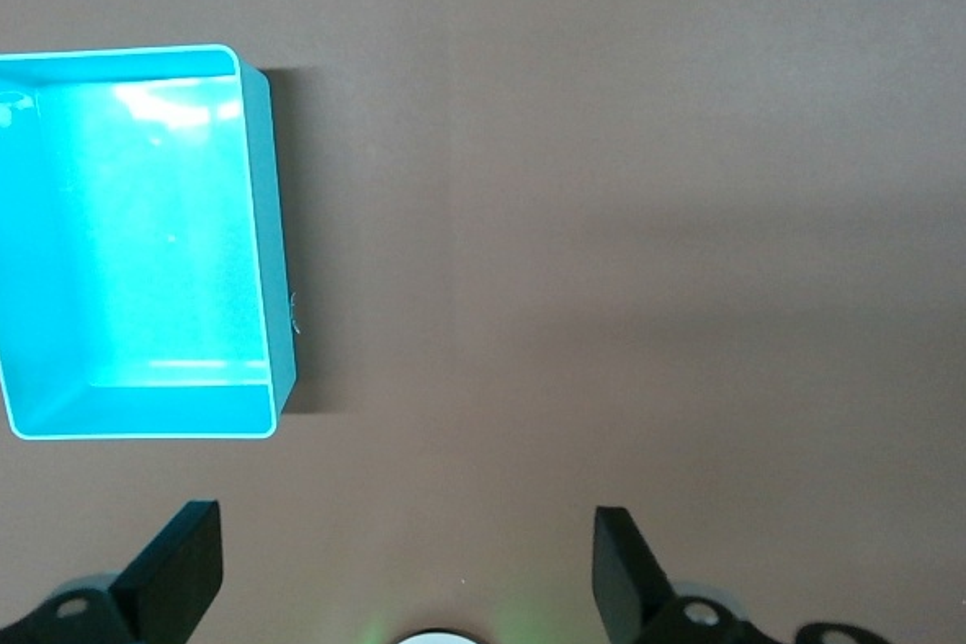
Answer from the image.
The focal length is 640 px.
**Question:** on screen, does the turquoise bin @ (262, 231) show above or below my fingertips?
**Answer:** Above.

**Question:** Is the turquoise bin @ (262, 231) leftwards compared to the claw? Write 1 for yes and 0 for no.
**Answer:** 1

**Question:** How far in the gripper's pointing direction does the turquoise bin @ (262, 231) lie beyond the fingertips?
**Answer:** Roughly 39.6 cm.

